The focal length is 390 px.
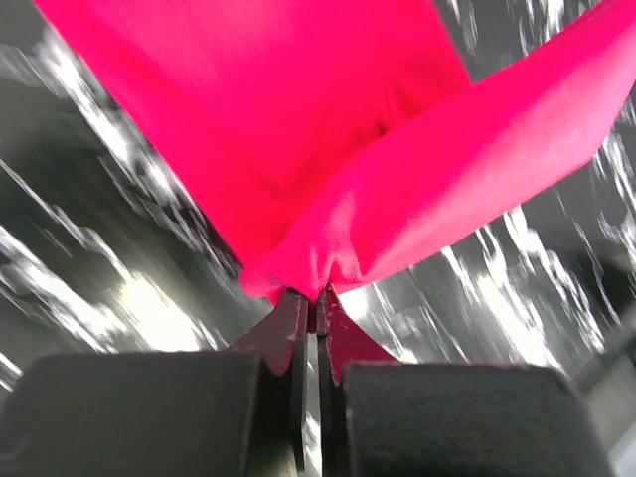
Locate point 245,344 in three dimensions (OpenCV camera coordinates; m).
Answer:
(-0.017, 0.023, 0.088)

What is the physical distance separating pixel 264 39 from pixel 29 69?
0.449ft

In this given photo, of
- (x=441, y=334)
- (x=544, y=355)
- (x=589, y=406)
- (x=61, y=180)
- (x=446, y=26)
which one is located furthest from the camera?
(x=544, y=355)

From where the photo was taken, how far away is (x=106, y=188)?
241 mm

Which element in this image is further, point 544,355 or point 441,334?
point 544,355

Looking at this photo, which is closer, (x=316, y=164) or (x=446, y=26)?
(x=316, y=164)

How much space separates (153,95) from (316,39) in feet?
0.37

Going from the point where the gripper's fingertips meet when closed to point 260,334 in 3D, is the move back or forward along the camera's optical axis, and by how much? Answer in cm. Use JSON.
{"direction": "back", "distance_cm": 5.7}

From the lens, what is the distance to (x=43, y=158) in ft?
0.74

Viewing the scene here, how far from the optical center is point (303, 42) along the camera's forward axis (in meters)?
0.26

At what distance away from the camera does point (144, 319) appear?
262 mm

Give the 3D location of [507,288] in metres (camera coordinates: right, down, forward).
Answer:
(0.181, 0.045, 0.371)

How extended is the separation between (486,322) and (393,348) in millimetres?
323

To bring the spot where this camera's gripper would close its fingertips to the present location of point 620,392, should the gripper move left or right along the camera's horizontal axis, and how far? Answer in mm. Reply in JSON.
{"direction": "right", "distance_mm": 27}

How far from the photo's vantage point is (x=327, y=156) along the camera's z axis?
27.3 cm

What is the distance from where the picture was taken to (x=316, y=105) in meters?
0.27

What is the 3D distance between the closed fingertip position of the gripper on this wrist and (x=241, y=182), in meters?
0.13

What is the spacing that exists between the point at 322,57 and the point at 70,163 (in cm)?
17.4

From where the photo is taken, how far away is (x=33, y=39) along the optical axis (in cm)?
21.6

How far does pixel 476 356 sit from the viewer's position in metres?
0.37

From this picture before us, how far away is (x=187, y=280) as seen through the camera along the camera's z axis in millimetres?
267

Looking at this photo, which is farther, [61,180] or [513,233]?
[513,233]

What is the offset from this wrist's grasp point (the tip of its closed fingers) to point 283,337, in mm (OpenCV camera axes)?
(-7, 3, -57)

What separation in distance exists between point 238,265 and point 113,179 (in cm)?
9.8

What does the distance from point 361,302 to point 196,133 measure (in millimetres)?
178

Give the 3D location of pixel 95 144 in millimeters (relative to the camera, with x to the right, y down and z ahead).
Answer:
(-137, -60, 235)

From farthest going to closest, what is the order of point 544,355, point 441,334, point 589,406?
point 544,355 → point 441,334 → point 589,406
